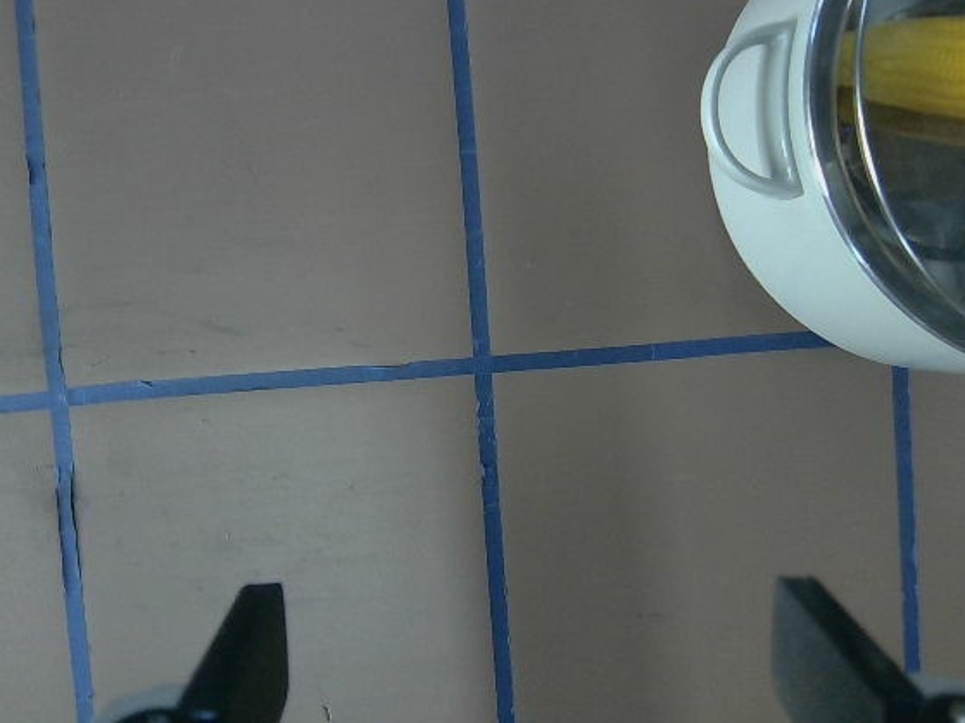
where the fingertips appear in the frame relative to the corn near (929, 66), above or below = below
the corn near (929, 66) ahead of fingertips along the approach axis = 220 mm
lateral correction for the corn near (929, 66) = right
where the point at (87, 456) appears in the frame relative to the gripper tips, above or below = above
